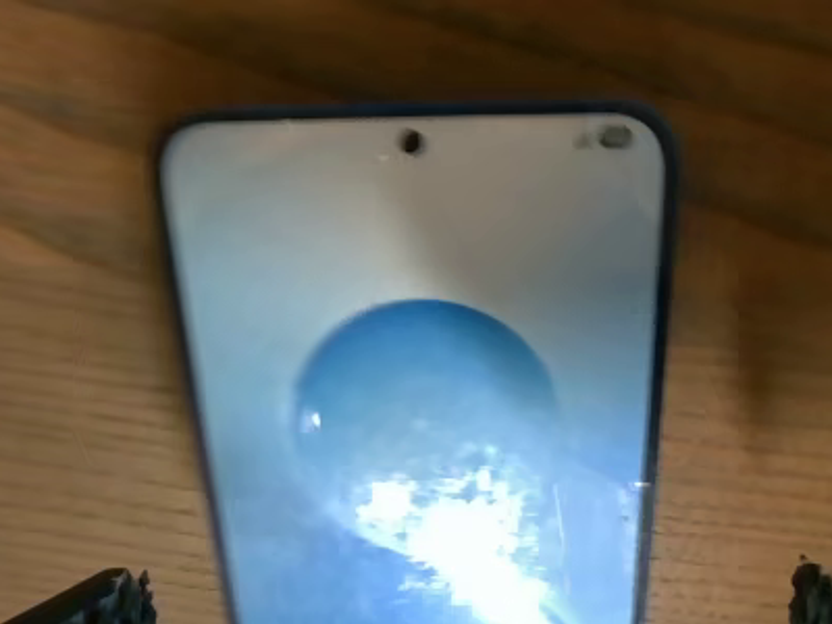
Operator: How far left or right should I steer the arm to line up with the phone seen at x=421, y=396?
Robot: 0.008 m left
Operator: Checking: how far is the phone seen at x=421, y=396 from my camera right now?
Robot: 0.112 m
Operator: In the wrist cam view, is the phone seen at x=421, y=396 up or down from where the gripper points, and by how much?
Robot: 0.020 m up
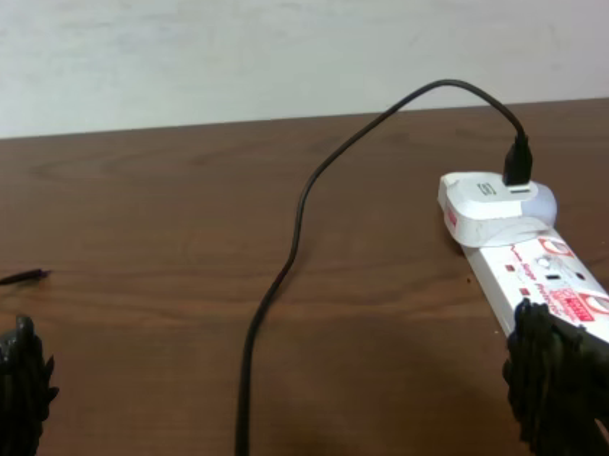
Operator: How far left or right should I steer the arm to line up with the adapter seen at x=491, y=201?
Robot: 0.151 m right
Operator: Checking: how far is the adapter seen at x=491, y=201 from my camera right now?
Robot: 0.318 m
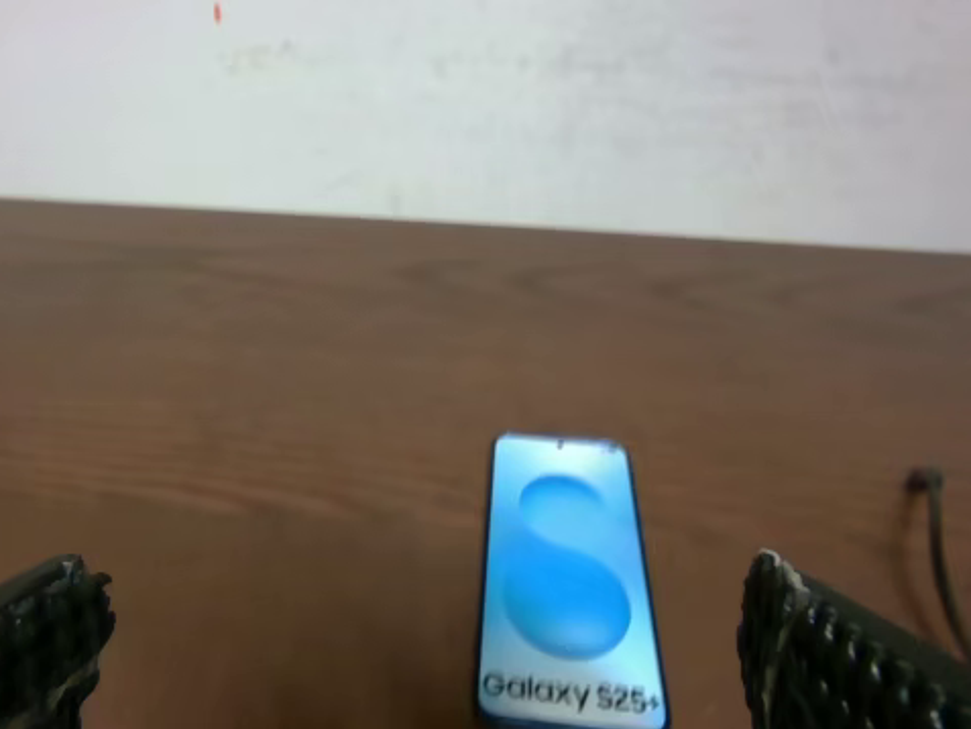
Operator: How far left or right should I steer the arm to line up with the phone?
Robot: 0.063 m right
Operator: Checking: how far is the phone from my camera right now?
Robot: 0.297 m
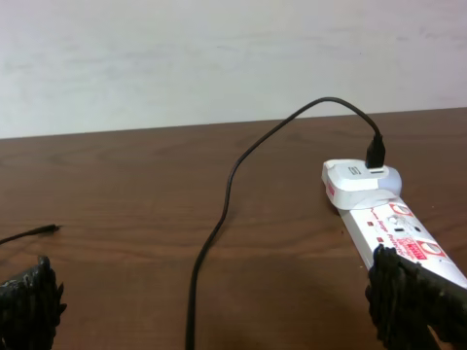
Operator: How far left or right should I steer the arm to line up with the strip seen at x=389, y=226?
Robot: 0.175 m right
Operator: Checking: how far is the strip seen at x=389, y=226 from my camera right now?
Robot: 0.301 m
